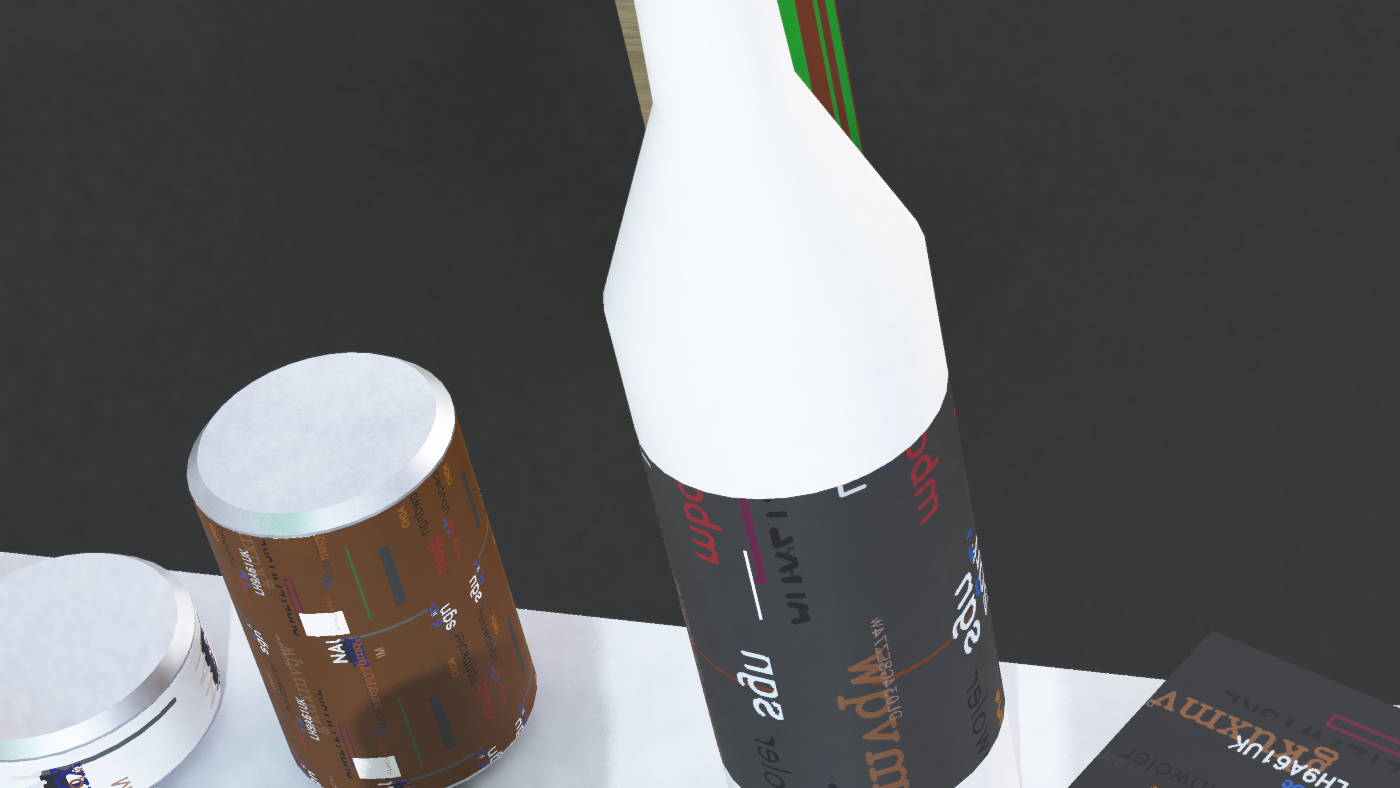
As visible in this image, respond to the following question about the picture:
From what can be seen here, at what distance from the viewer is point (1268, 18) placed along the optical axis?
2493mm

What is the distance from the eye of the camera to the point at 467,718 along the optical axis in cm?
83.9

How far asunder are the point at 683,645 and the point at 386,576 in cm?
11.6

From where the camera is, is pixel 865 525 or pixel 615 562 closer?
pixel 865 525

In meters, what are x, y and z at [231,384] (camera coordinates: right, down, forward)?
(-0.367, -0.007, 2.369)

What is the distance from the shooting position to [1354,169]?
91.09 inches

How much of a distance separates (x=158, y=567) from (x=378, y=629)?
121mm

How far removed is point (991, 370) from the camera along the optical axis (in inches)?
86.96

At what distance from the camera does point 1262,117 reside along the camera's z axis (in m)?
2.388

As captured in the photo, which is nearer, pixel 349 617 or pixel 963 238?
pixel 349 617

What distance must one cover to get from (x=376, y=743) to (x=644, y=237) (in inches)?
8.62

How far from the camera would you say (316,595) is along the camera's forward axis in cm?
79.9

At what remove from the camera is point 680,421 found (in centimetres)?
68.8

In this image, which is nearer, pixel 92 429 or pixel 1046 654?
pixel 1046 654

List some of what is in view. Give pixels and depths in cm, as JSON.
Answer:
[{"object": "can", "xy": [365, 572], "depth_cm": 79.6}]

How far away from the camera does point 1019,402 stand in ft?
7.136

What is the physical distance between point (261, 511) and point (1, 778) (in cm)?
13.3

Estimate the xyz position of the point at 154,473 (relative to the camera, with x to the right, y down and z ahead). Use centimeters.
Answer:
(-41.4, 6.0, 230.0)
